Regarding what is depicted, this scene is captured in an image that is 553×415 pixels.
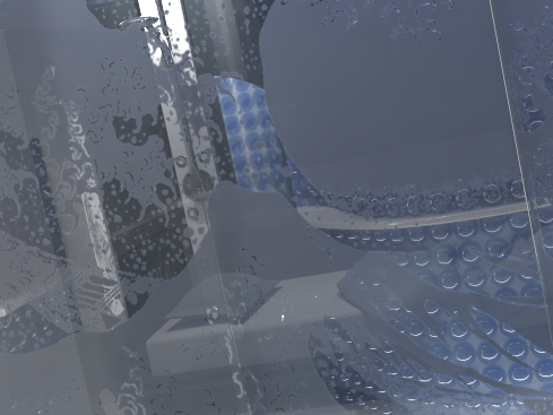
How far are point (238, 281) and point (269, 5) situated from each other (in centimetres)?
95

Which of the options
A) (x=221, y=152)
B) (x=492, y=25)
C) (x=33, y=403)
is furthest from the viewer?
(x=33, y=403)

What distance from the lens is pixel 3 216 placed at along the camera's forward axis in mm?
3662

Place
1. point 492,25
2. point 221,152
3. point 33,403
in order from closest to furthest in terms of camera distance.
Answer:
point 492,25, point 221,152, point 33,403

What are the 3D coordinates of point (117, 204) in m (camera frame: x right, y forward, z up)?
(-0.57, 3.57, 0.01)

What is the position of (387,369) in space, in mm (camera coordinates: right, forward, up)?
(378, 3456, -553)

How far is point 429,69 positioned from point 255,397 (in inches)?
50.9

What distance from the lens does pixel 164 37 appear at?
3437mm

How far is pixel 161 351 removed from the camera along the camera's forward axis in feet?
11.9

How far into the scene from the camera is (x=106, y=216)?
3.59 meters

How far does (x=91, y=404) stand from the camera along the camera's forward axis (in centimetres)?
372

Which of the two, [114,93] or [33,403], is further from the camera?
[33,403]

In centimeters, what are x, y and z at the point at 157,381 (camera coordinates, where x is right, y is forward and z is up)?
(-43, 365, -63)

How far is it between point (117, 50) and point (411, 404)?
1.59 meters

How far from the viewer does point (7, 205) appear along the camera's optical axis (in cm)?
365

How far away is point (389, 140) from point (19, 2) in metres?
1.39

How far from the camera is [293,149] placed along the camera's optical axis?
3392mm

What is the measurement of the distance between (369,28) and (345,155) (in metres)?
0.42

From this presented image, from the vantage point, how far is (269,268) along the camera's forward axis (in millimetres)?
3476

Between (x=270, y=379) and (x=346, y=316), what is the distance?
1.18ft

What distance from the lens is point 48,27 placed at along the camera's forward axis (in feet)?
11.5

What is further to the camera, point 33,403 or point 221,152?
point 33,403

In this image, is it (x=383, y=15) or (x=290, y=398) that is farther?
(x=290, y=398)
